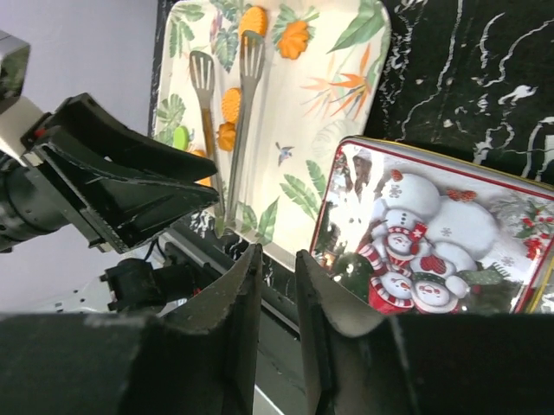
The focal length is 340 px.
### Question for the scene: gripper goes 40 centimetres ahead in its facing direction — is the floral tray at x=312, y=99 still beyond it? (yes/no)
No.

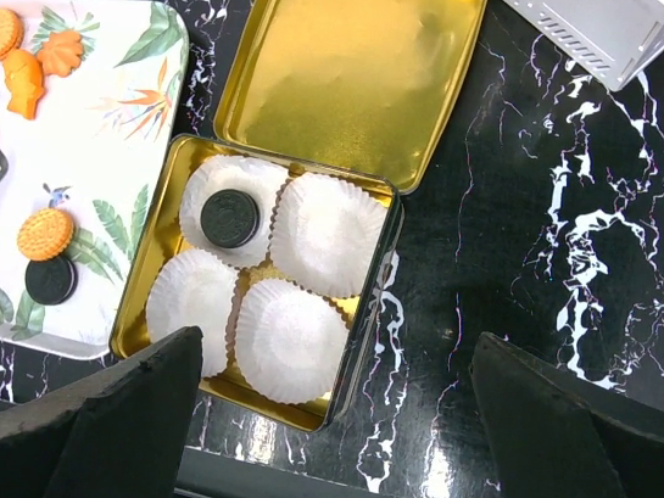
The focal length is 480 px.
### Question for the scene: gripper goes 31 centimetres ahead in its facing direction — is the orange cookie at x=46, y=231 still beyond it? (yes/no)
No.

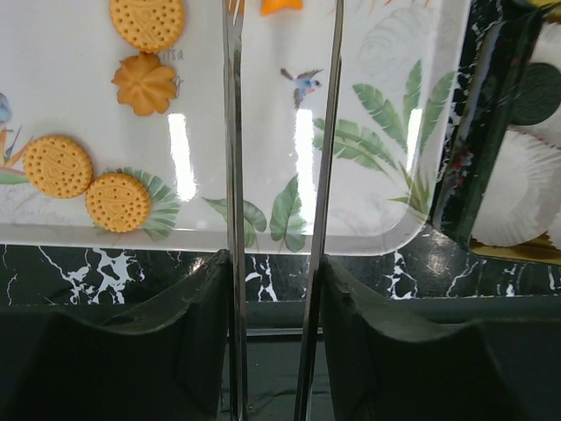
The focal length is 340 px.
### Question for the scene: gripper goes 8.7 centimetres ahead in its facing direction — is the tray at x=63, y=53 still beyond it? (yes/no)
Yes.

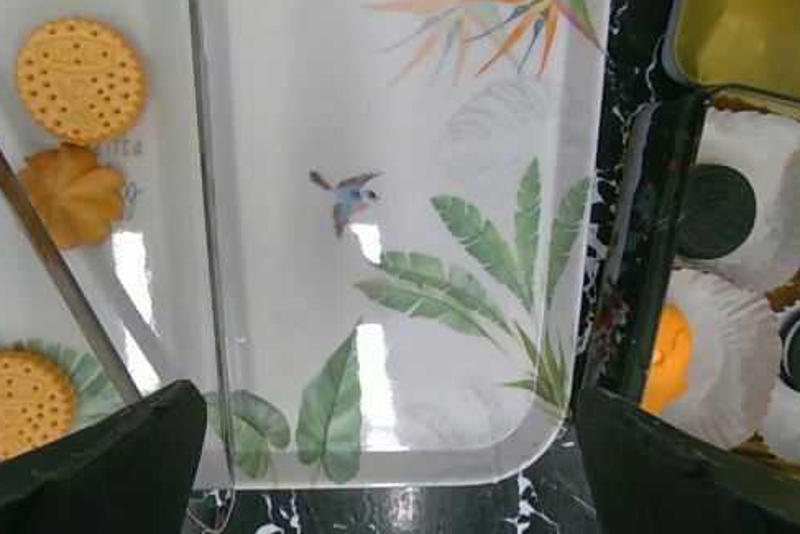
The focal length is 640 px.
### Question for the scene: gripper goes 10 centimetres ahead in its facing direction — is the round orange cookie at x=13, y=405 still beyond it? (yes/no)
No.

